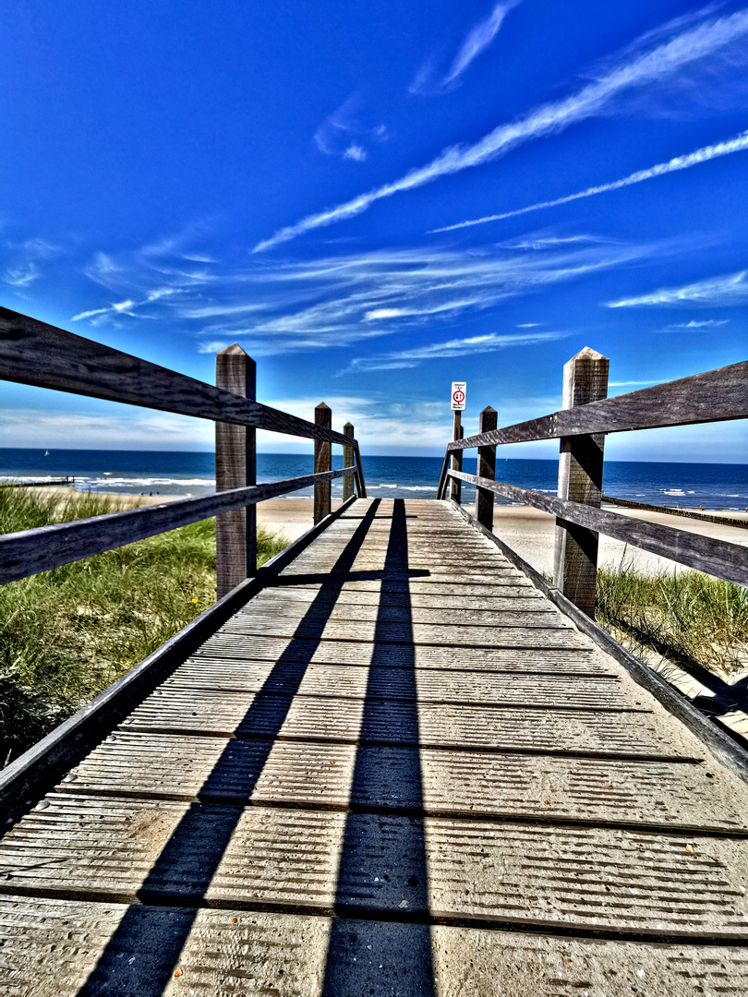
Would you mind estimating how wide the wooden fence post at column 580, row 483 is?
I'd estimate 0.17 metres.

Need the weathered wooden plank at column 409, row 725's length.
Estimated 1.63 metres.

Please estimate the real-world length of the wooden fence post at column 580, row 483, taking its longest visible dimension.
Somewhere around 1.03 metres.

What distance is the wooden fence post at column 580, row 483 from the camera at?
Around 2.38 metres.

